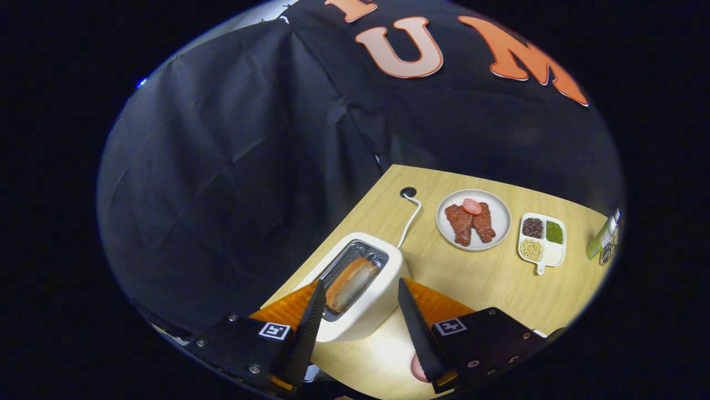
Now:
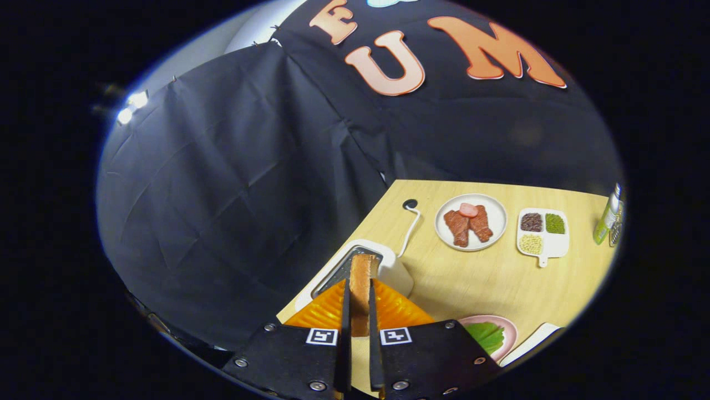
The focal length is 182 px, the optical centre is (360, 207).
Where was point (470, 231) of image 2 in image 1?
[473, 230]
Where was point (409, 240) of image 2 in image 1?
[407, 233]
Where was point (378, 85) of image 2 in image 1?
[387, 66]
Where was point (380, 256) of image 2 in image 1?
[385, 256]
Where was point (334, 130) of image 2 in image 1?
[331, 107]
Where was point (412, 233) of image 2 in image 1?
[411, 226]
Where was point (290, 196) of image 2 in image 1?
[277, 175]
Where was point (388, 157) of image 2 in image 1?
[385, 140]
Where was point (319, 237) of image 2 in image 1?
[304, 220]
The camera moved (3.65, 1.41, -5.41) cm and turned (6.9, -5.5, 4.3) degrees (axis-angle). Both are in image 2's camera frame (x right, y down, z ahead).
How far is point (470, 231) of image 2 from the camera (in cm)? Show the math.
Match in image 1: (473, 230)
Lens distortion: too large to triangulate
Depth ≈ 40.6 cm
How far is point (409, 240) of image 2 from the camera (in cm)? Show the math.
Match in image 1: (407, 233)
Lens distortion: small
Without the rotation = (407, 233) rotated by (-6.9, 5.5, -4.3) degrees = (430, 253)
Shift in x = 430 - 409 = 21 px
Pixels from centre = 430 - 360 = 70 px
Depth = (focal length * move right - pixels from centre * move ahead) / shift = (182 * 3.65 - 70 * (-5.41)) / 21 = (664.3 - (-378.7)) / 21 = 1043 / 21 = 49.7 cm
